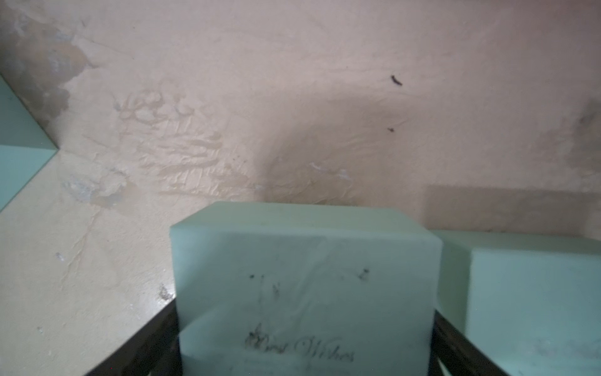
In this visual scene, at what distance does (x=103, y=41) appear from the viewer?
0.14m

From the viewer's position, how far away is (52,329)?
5.93 inches

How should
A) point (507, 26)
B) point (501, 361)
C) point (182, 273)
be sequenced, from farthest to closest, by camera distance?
1. point (507, 26)
2. point (501, 361)
3. point (182, 273)

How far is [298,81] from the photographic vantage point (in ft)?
0.44

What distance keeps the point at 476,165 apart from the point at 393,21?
0.10m

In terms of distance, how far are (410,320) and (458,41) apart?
0.493ft

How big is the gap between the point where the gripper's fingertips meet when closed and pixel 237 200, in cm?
7.3

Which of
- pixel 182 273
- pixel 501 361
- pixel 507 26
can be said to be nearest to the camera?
pixel 182 273

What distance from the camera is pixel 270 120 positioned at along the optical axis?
136mm

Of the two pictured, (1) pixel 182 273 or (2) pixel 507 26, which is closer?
(1) pixel 182 273

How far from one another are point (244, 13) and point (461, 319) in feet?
0.66

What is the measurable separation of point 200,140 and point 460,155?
0.17m

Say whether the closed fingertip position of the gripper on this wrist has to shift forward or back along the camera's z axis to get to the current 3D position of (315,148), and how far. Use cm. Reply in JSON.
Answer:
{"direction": "forward", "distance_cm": 4.1}

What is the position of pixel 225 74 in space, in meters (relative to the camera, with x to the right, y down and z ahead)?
(-0.046, -0.068, 0.137)

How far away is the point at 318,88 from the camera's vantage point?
13.4 centimetres

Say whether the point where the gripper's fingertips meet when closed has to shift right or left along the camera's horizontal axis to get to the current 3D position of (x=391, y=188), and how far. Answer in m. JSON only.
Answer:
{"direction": "right", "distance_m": 0.059}

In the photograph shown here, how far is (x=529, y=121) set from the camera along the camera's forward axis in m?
0.13

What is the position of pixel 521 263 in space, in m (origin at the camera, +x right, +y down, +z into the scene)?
(0.105, 0.034, 0.098)

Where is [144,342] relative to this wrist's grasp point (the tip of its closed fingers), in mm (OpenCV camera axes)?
(-48, -6, -30)

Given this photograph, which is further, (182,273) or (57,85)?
(57,85)

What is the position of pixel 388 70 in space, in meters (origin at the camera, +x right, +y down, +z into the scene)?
(0.057, -0.067, 0.131)

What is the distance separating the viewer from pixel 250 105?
0.14 m

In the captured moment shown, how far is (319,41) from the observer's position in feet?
0.44

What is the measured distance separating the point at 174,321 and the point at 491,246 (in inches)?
5.65

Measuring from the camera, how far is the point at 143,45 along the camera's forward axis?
0.14 metres

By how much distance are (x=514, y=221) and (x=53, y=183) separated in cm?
30.4
